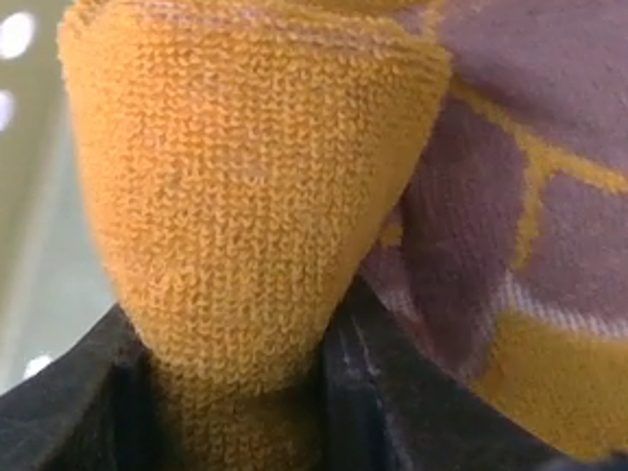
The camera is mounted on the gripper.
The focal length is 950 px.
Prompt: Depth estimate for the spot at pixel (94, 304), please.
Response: The image puts the spot at pixel (94, 304) at a depth of 18.6 centimeters.

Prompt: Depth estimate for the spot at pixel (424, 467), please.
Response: The image puts the spot at pixel (424, 467) at a depth of 7.4 centimeters.

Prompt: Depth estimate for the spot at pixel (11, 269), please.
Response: The image puts the spot at pixel (11, 269) at a depth of 18.6 centimeters.

